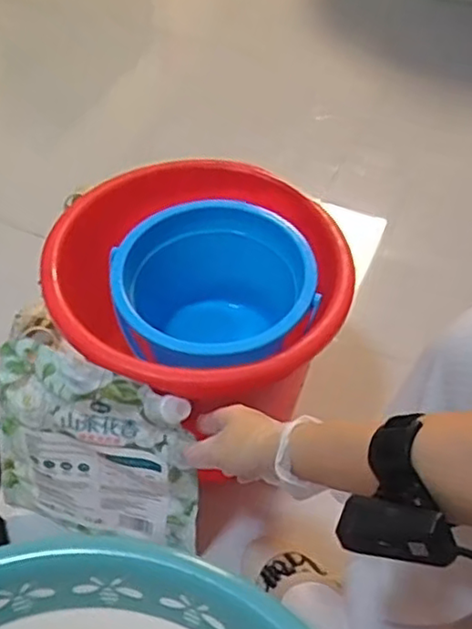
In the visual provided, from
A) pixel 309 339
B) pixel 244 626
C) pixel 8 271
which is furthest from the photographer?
pixel 8 271

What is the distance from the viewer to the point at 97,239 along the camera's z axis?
2.677ft

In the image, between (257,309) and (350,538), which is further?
(257,309)

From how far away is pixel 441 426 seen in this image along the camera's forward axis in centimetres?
39.8

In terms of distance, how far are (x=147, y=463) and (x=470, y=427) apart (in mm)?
388

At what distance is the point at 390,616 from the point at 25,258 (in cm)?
81.1

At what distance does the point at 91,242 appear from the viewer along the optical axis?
2.674 feet

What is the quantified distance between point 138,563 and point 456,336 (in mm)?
274

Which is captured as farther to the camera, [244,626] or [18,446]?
[18,446]

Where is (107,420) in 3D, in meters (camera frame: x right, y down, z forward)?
(-0.132, 0.108, 0.653)

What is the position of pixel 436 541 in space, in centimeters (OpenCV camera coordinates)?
(11.7, 13.3, 37.6)

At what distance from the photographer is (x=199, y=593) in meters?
0.393

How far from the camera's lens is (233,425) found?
0.533m

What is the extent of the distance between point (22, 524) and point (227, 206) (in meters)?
0.472

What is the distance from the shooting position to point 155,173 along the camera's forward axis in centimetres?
79.5

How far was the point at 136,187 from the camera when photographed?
2.615 ft

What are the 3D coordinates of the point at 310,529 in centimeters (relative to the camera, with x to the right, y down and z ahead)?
(9.5, 27.4, 81.3)

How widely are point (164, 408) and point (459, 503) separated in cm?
29.4

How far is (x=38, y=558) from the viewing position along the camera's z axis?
39.5 cm

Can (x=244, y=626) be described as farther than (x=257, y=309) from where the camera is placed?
No

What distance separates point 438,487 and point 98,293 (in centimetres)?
57.3

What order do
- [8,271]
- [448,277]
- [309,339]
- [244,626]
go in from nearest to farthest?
1. [244,626]
2. [309,339]
3. [8,271]
4. [448,277]

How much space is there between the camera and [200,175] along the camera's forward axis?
2.643 feet
